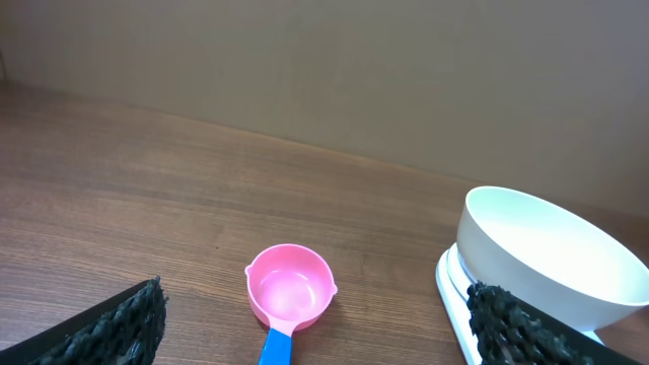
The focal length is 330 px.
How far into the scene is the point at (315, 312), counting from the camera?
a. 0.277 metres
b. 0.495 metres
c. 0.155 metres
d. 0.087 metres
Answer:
a.
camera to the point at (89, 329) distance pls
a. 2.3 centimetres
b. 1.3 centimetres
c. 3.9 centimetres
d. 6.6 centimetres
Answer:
d.
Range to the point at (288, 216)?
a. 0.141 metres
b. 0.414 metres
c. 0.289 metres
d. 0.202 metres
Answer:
b.
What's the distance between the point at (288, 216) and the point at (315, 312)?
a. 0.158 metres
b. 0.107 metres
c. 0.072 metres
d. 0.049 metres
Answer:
a.
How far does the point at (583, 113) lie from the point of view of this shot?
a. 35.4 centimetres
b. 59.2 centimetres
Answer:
b.
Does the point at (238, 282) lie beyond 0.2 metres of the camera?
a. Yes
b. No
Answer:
a.
